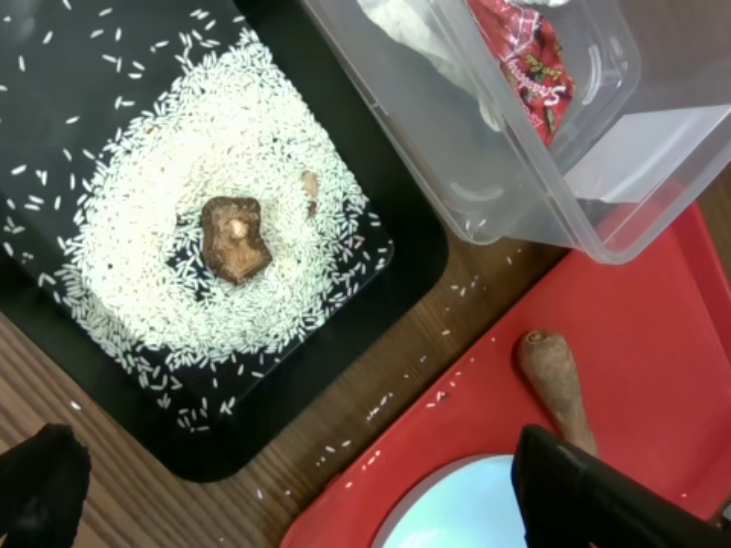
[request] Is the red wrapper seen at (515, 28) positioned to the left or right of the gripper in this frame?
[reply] Right
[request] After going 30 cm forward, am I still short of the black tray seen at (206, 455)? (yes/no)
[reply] No
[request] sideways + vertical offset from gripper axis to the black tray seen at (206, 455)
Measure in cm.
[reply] 4.9 cm left, 12.8 cm down
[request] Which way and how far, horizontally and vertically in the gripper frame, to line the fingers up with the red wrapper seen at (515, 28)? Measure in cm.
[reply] 12.1 cm right, 7.6 cm up
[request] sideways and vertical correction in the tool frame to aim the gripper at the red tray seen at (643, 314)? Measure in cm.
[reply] 27.1 cm right, 12.5 cm down
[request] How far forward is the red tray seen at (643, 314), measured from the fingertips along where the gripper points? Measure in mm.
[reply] 264 mm
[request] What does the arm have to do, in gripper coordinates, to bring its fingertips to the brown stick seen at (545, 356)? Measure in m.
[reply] 0.160 m right, 0.116 m down, 0.194 m forward
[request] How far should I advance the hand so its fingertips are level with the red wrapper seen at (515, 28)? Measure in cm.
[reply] 23.8 cm
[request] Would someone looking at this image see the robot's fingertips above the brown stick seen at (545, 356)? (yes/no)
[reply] No
